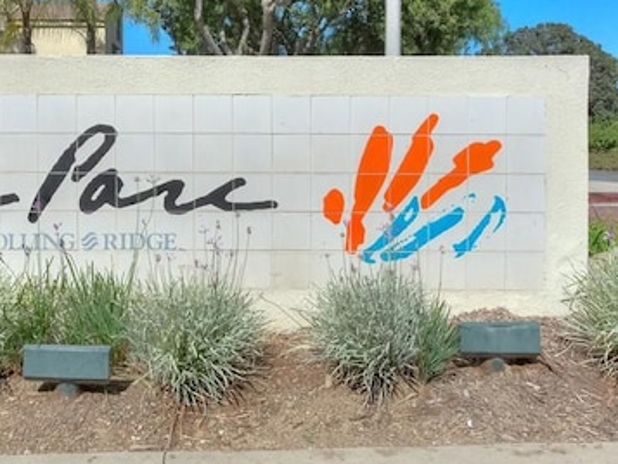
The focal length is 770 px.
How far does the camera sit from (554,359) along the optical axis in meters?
4.71

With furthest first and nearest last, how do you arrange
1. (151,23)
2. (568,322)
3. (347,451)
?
(151,23) → (568,322) → (347,451)

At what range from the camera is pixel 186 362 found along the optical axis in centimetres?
396

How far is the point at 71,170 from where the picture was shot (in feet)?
17.9

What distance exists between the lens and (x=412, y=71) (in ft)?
18.5

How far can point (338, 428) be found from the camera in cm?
391

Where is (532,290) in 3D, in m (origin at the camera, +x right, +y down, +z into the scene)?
(1.62, 0.42, 5.90)

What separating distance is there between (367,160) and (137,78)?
5.78 ft

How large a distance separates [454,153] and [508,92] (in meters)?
0.58

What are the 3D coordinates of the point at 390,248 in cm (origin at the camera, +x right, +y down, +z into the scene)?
(58, 12, 569)

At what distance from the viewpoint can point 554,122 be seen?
582cm

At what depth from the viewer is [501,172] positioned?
580 centimetres

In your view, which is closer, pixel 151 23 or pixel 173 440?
pixel 173 440

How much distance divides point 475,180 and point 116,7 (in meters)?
16.5

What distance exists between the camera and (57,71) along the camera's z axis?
17.6ft

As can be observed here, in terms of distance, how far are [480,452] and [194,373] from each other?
1.42 m

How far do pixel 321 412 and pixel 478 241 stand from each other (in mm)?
2298

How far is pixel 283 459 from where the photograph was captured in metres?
3.54

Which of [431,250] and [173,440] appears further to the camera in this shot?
[431,250]

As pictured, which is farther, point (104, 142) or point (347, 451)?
point (104, 142)

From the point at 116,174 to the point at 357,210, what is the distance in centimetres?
177

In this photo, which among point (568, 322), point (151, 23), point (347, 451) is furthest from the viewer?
point (151, 23)

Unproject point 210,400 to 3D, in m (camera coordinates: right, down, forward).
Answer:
(-0.52, 0.88, 4.01)
